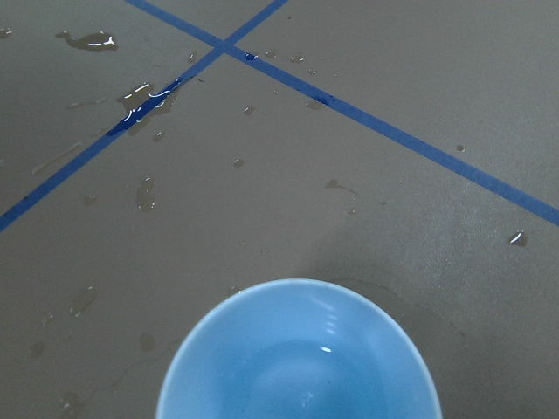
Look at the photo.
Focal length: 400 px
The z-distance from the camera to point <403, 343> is 13.3 cm.
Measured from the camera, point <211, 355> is 14.4 cm away.
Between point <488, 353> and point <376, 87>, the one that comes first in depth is point <488, 353>.
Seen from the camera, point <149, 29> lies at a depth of 33.2 cm.
